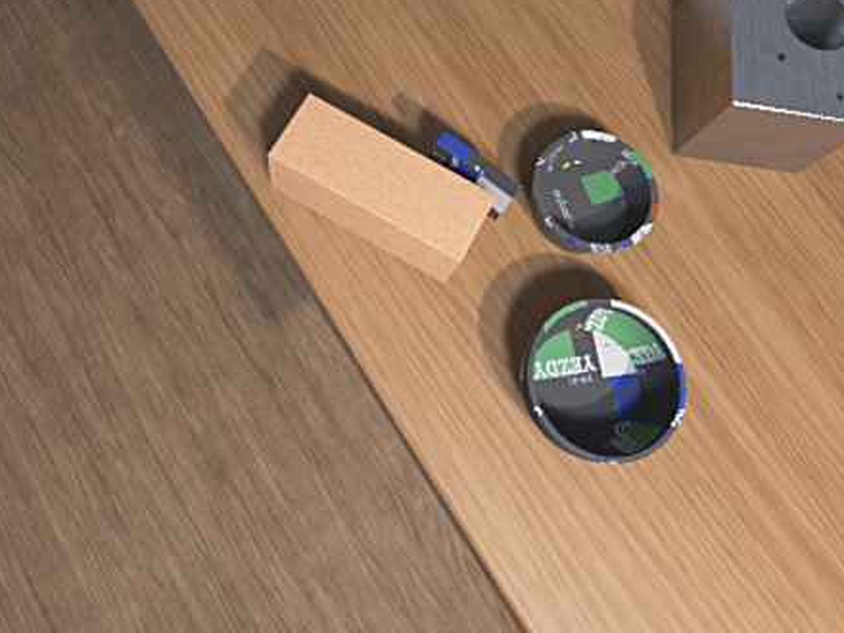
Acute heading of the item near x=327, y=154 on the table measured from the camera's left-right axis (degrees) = 28 deg
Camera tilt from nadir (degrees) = 15 deg
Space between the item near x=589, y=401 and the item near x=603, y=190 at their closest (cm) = 2.9cm
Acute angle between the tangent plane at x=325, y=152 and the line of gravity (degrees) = 90 deg
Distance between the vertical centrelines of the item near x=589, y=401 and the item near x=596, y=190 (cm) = 10.9cm
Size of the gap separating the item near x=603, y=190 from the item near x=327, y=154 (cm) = 2.8cm
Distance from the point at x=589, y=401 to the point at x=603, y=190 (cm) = 12.8cm
